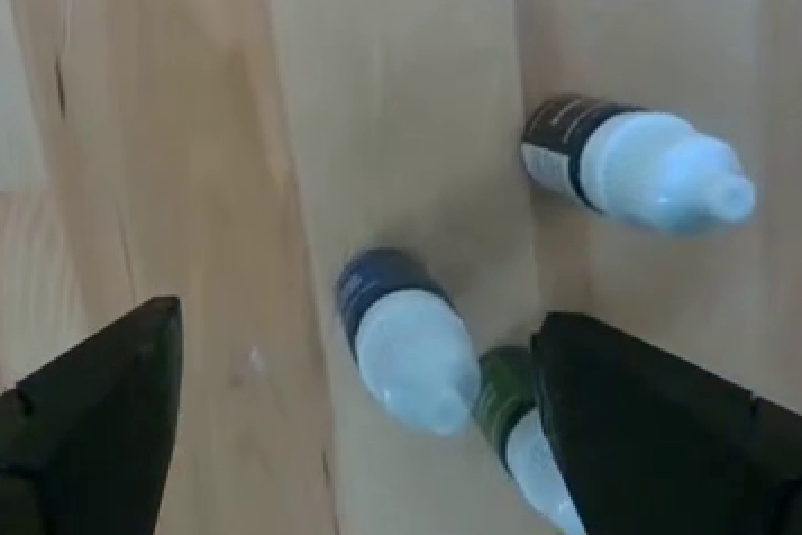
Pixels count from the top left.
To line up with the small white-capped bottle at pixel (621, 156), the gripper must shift right.
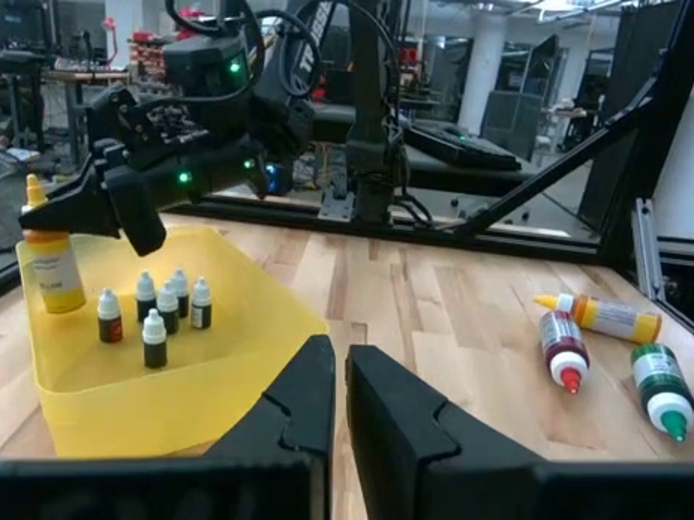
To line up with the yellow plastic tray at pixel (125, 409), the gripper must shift left.
